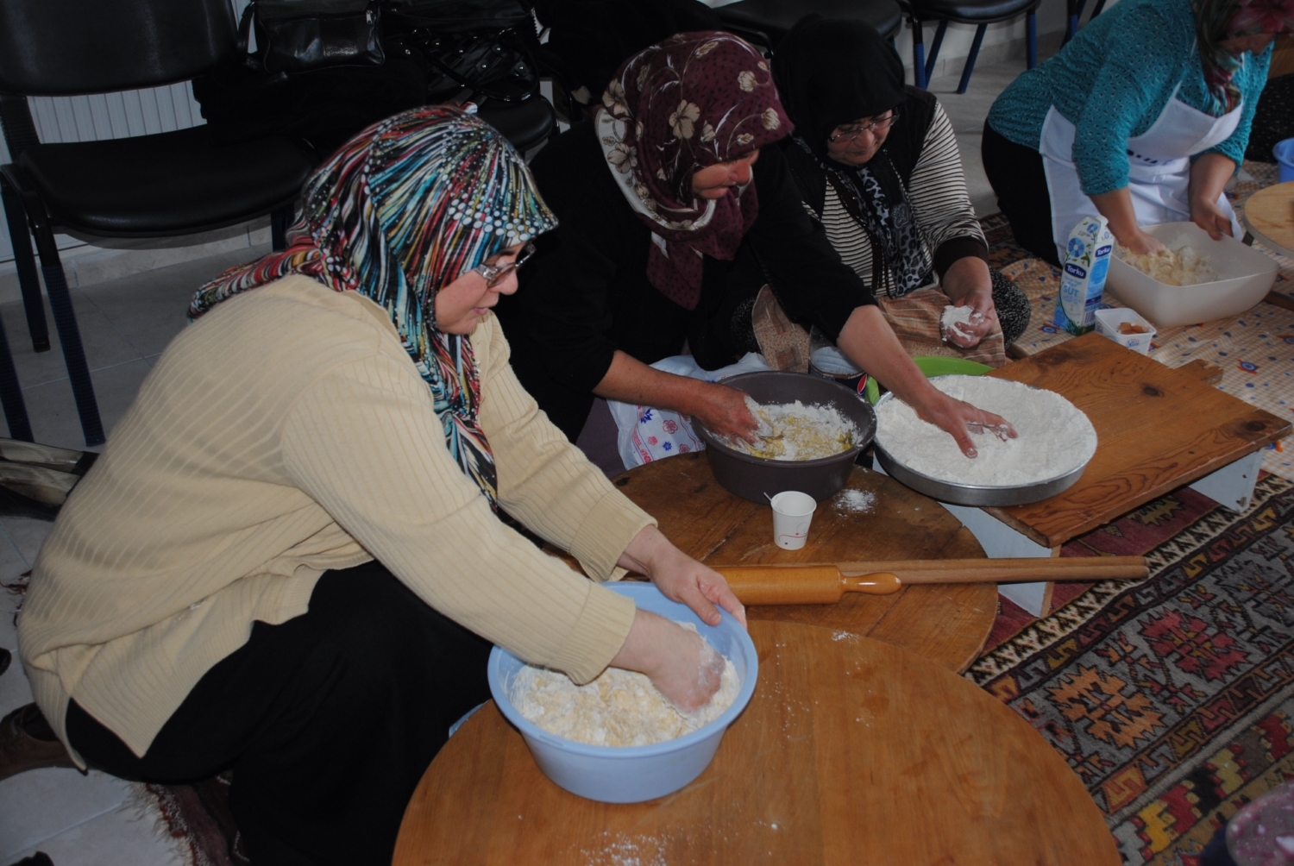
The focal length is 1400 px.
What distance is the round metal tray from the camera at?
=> ~2.47 meters
